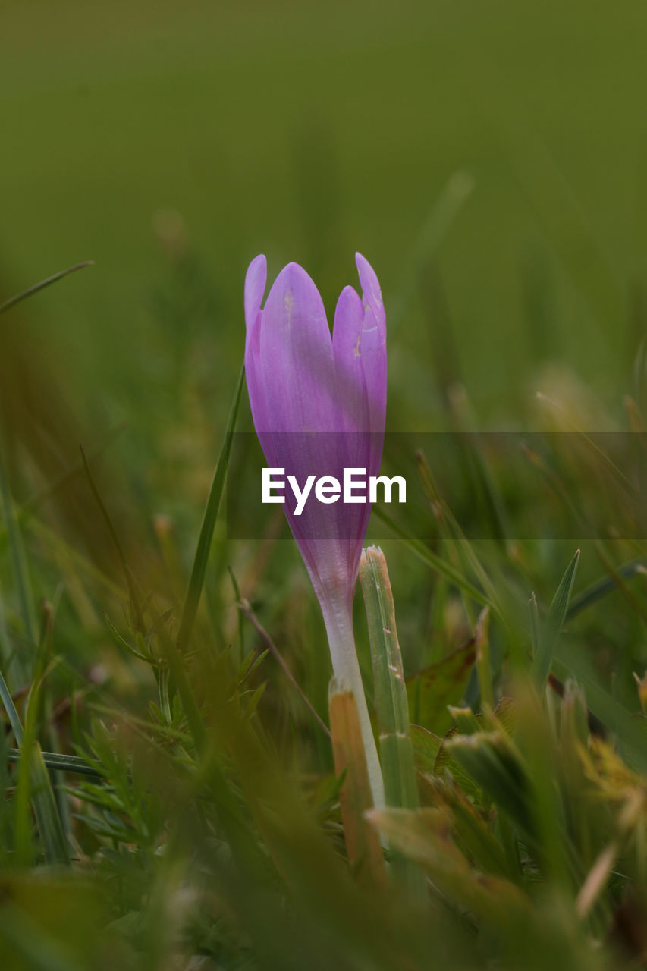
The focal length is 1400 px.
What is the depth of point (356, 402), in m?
0.29
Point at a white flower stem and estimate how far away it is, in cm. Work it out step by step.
Position in the image: (355, 683)
Opposite edges: (333, 603), (381, 807)
Size in the image = √((381 - 333)² + (807 - 603)²) = 210 px
Physical size ≈ 4.3 cm
Distance = focal length · physical size / size in the image = 1400 · 4.3 / 210 = 28.7 cm
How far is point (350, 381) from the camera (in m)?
0.29
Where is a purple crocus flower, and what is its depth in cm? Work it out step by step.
Position in the image: (322, 432)
Opposite edges: (295, 265), (377, 801)
Size in the image = √((377 - 295)² + (801 - 265)²) = 542 px
Physical size ≈ 11.1 cm
Distance = focal length · physical size / size in the image = 1400 · 11.1 / 542 = 28.7 cm
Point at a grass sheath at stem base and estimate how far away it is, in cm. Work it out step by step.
Position in the image: (391, 701)
Opposite edges: (371, 547), (415, 897)
Size in the image = √((415 - 371)² + (897 - 547)²) = 353 px
Physical size ≈ 7.1 cm
Distance = focal length · physical size / size in the image = 1400 · 7.1 / 353 = 28.2 cm
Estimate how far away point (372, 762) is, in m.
0.28
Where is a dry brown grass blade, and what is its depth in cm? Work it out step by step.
Position in the image: (353, 787)
Opposite edges: (334, 678), (371, 884)
Size in the image = √((371 - 334)² + (884 - 678)²) = 209 px
Physical size ≈ 4.1 cm
Distance = focal length · physical size / size in the image = 1400 · 4.1 / 209 = 27.5 cm
